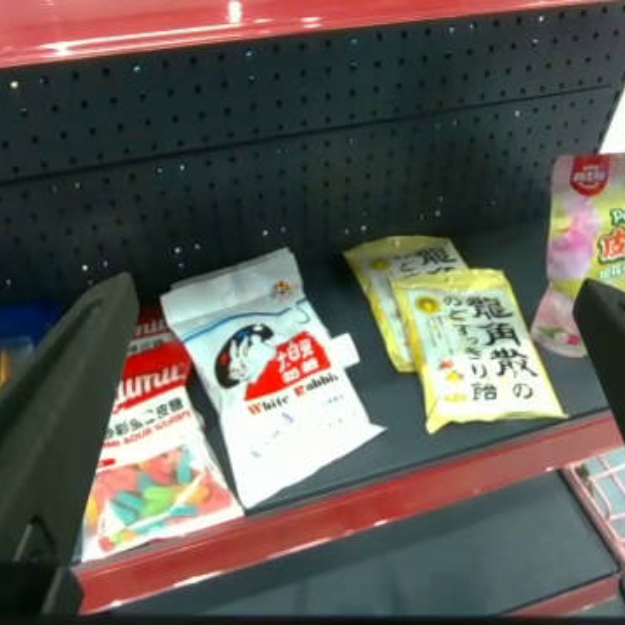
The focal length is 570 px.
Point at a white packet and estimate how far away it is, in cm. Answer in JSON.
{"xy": [242, 318], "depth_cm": 55.2}
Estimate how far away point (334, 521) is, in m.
0.497
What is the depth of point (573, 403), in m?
0.550
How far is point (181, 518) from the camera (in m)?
0.462
